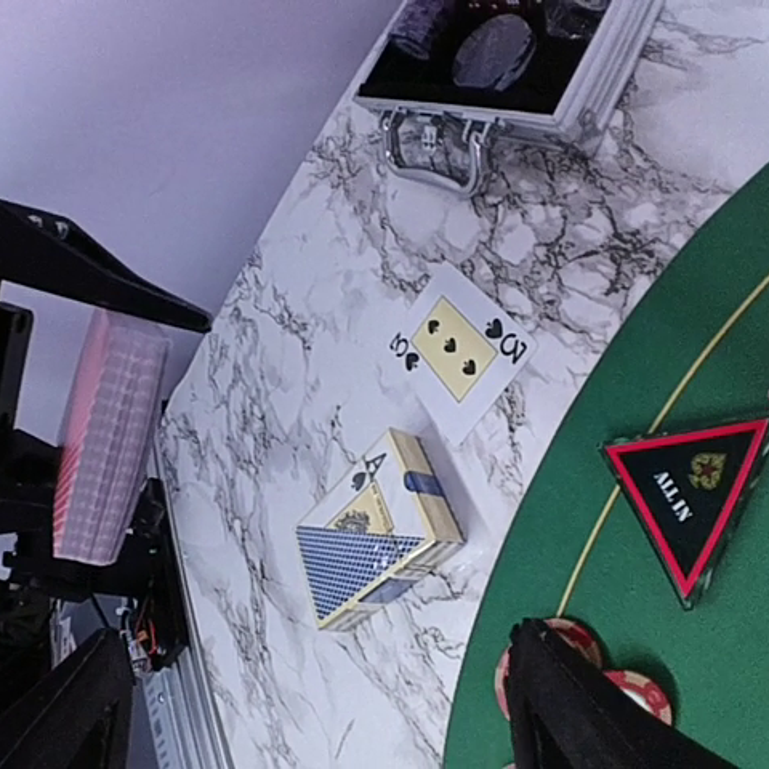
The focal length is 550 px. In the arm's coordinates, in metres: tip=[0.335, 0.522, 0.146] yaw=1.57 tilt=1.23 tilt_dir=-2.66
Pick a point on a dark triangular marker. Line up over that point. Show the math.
Dark triangular marker: pixel (686, 481)
Going straight down, the gripper lands at: (610, 637)
Offset right in the picture ≈ 0.042 m
Offset up in the picture ≈ 0.044 m
Picture right, in the arm's axes = (cos(yaw), sin(yaw)) = (cos(1.57), sin(1.57)) = (0.001, 1.000)
Picture up, in the arm's axes = (-sin(yaw), cos(yaw)) = (-1.000, 0.001)
Move = offset right * picture right + offset up * picture up = 0.042 * (0.001, 1.000) + 0.044 * (-1.000, 0.001) = (-0.044, 0.042) m
Goal = tip + move = (0.335, 0.522) + (-0.044, 0.042) = (0.291, 0.564) m
Distance to move = sqrt((-0.044)^2 + 0.042^2) = 0.061 m
Already lined up (within 0.02 m)? 0.061 >= 0.02, so no
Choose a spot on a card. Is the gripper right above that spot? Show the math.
Card: pixel (458, 345)
Going straight down, the gripper lands at: (610, 637)
Offset right in the picture ≈ -0.049 m
Offset up in the picture ≈ 0.148 m
Picture right, in the arm's axes = (cos(yaw), sin(yaw)) = (cos(1.57), sin(1.57)) = (0.001, 1.000)
Picture up, in the arm's axes = (-sin(yaw), cos(yaw)) = (-1.000, 0.001)
Move = offset right * picture right + offset up * picture up = -0.049 * (0.001, 1.000) + 0.148 * (-1.000, 0.001) = (-0.148, -0.049) m
Goal = tip + move = (0.335, 0.522) + (-0.148, -0.049) = (0.187, 0.473) m
Distance to move = sqrt((-0.148)^2 + (-0.049)^2) = 0.156 m
Lined up (within 0.02 m)? 0.156 >= 0.02, so no
